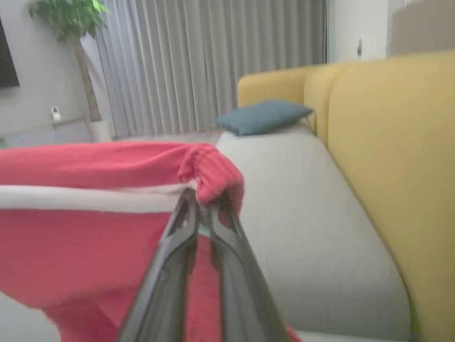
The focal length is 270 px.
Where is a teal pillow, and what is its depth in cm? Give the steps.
Position in the image: (257, 119)
Edges: (224, 128), (304, 106)
Apparent size = √((304 - 224)² + (128 - 106)²) = 83 px
Physical size ≈ 49.2 cm
Depth = focal length · physical size / apparent size = 270 · 49.2 / 83 = 160.0 cm
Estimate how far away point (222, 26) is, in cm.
330.6
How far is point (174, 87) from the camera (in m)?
3.710
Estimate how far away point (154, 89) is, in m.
3.786
